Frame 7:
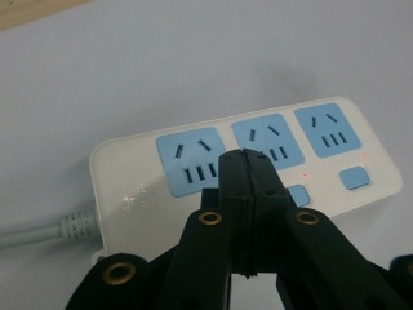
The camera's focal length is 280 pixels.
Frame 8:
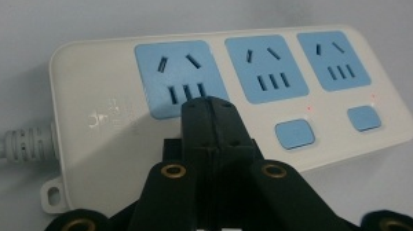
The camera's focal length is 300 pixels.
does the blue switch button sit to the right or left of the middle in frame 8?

Right

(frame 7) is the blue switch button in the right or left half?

Right

